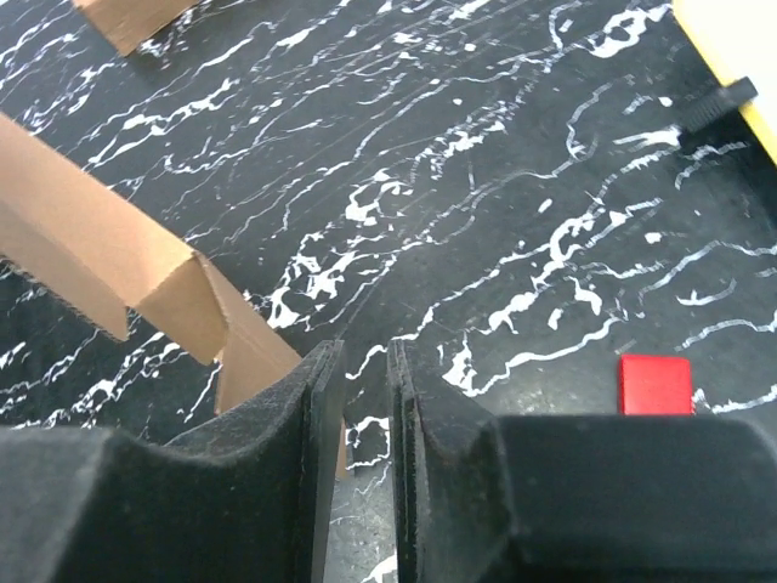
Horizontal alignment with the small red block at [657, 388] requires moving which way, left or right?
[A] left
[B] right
B
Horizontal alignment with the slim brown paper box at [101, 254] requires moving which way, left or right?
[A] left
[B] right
A
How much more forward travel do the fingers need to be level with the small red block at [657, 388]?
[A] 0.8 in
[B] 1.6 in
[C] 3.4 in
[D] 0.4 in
A
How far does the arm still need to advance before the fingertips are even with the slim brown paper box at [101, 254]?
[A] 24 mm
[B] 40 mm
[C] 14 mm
B
